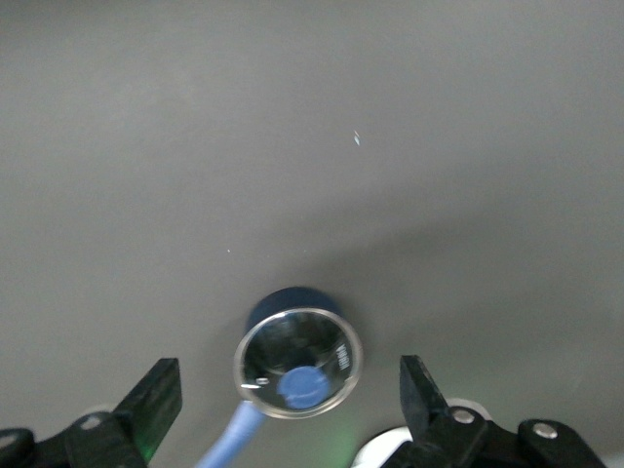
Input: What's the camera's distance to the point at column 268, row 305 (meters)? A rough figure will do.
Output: 0.54 meters
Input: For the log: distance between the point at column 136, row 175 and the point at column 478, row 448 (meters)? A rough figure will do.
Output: 0.51 meters
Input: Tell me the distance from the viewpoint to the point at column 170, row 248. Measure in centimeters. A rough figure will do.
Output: 53 centimeters
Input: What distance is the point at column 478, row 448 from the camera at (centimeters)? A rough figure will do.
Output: 9 centimeters
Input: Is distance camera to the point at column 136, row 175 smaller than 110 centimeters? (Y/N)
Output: Y
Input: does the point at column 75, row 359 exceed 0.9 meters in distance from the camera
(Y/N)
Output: N
